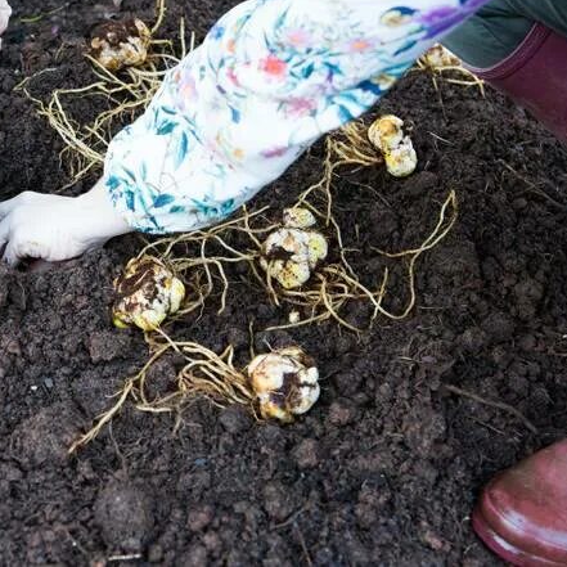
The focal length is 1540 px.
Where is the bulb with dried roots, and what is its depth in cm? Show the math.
Pixel: (293, 250)
Edge pixels: (282, 287), (306, 210)
Span in pixels = sqrt((306 - 282)**2 + (287 - 210)**2) = 81 px
Actual span ~ 7.0 cm
Distance = focal length * actual span / span in pixels = 1540 * 7.0 / 81 = 133.1 cm
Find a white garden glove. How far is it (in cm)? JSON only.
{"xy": [48, 226], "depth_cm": 129.4}
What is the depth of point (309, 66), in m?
1.018
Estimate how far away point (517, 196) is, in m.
1.423
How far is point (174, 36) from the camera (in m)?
1.567
